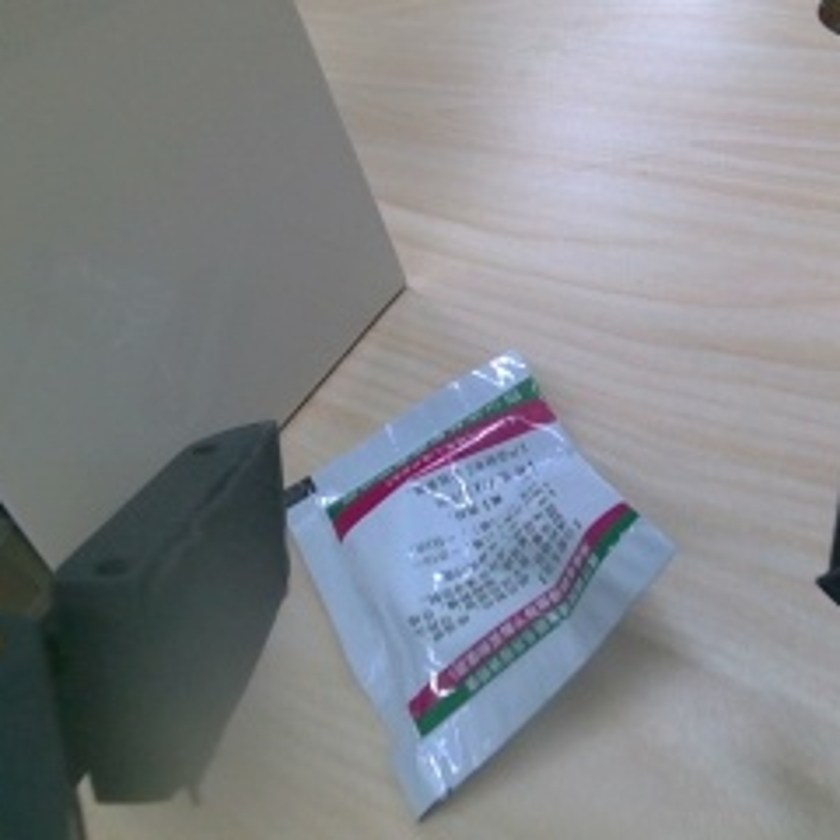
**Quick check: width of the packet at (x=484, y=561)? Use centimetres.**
I'd say 7 centimetres.

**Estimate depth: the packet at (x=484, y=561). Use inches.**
It's 7 inches away.

